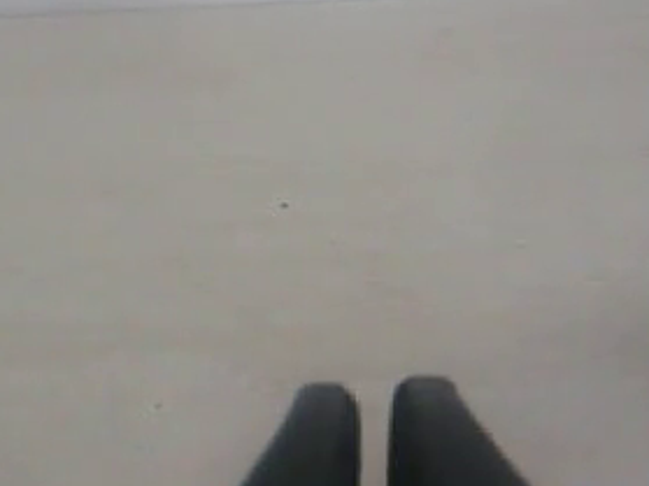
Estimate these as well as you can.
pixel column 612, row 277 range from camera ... 43.9cm
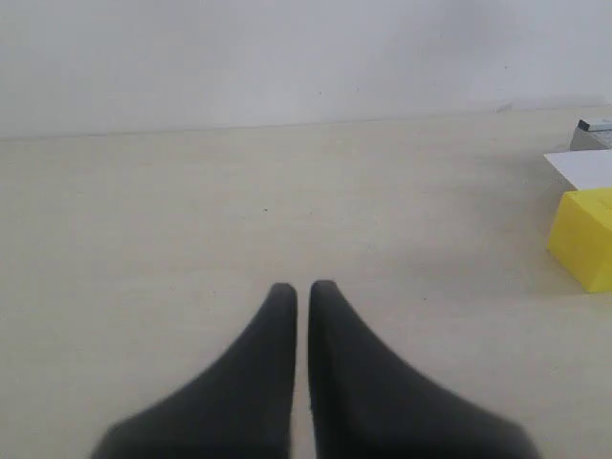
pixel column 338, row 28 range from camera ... 61.2cm
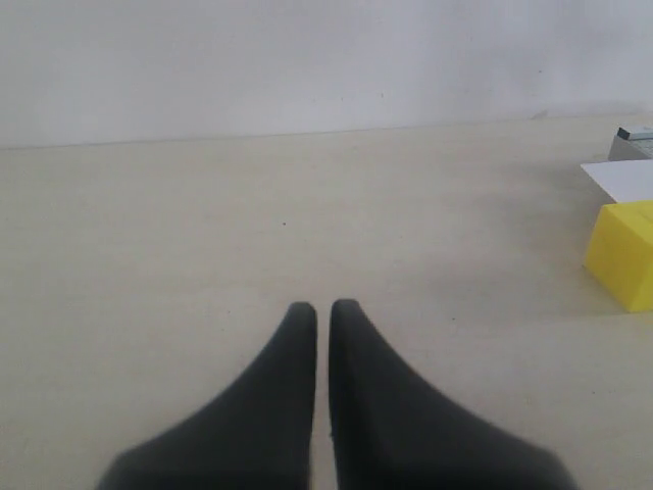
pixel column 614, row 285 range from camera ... 39.1cm
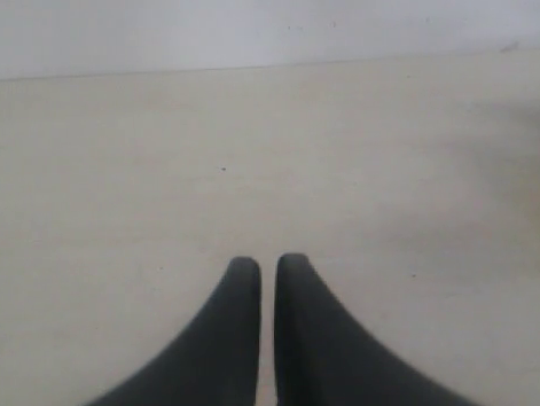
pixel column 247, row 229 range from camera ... 41.9cm
